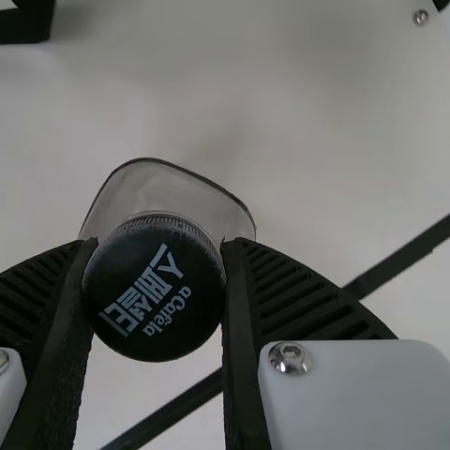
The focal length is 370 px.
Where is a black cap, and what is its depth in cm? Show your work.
Location: (153, 285)
Edge pixels: (153, 215), (153, 361)
Size in the image = 361 − 215 = 146 px
Physical size ≈ 4.0 cm
Distance from the camera = focal length × physical size ÷ size in the image = 370 × 4.0 ÷ 146 = 10.1 cm
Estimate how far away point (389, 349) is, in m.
0.07
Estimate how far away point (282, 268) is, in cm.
10.0
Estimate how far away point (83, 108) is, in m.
0.28
